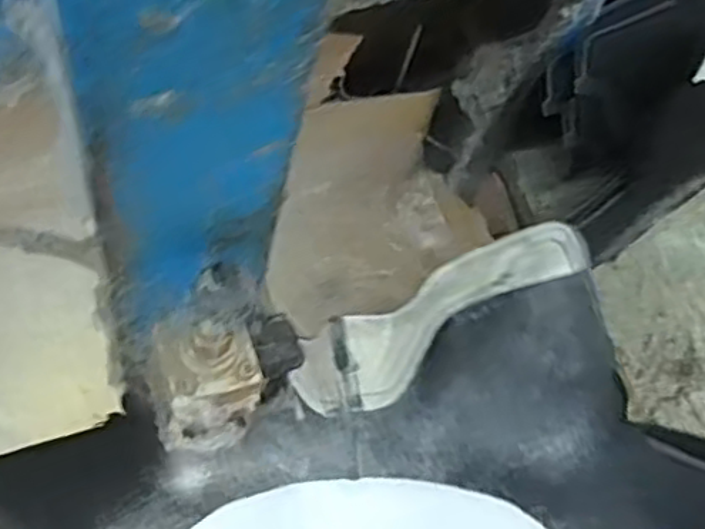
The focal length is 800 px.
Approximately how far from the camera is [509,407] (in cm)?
46.0

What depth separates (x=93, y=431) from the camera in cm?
45.5

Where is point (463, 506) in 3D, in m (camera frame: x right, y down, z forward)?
(0.055, 0.129, 0.448)

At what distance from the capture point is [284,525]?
17.95 inches

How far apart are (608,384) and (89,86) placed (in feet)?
1.113

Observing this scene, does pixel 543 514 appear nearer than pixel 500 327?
Yes

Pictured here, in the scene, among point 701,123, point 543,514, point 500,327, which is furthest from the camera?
point 701,123

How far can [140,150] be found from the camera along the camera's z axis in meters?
0.201

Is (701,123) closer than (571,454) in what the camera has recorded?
No

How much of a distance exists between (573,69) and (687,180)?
0.128m

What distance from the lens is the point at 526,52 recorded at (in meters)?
0.630

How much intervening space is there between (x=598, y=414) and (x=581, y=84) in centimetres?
26.2

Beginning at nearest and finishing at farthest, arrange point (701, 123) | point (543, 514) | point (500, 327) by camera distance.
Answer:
point (543, 514), point (500, 327), point (701, 123)

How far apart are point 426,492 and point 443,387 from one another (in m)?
0.060

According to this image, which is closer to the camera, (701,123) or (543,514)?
(543,514)

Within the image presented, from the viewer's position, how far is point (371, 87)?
0.688 metres

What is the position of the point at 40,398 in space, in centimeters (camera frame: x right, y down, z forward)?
(-26.2, 11.4, 63.9)

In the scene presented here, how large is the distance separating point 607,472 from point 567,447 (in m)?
0.021

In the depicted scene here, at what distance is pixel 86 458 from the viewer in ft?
1.461

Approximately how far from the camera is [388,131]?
742 mm

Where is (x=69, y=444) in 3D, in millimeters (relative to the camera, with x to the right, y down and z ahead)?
(-165, 106, 446)

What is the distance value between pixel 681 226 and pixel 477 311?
0.330 m

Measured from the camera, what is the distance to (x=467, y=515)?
0.446m
